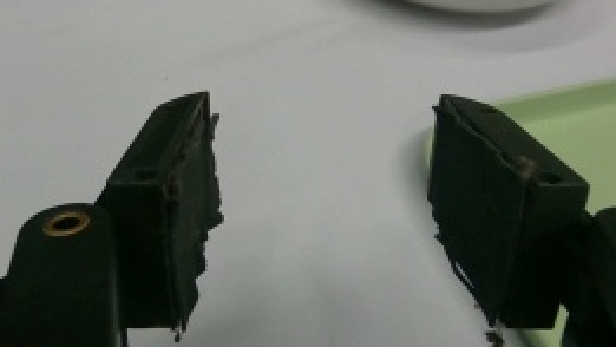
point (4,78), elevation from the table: 0 mm.
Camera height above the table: 166 mm.
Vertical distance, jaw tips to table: 84 mm.
